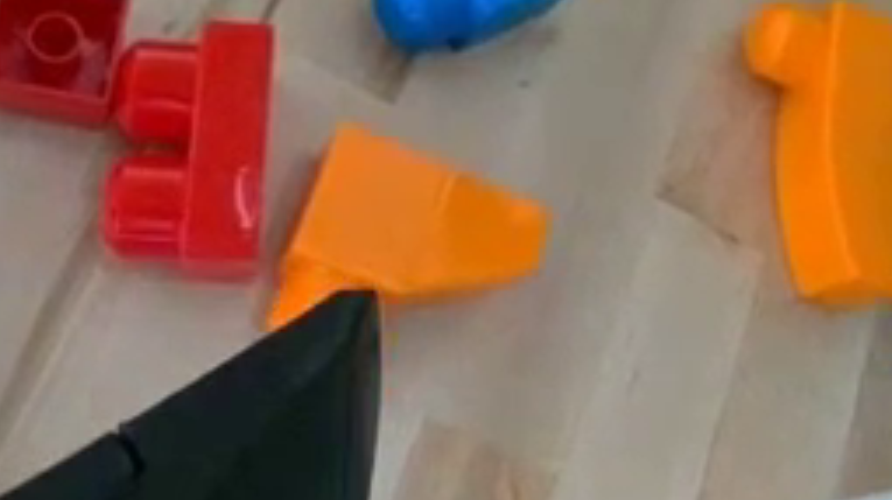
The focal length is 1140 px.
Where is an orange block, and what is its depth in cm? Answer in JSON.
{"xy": [400, 225], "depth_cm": 29.6}
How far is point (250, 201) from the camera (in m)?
0.283
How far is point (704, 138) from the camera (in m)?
0.378
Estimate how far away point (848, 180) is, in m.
0.358
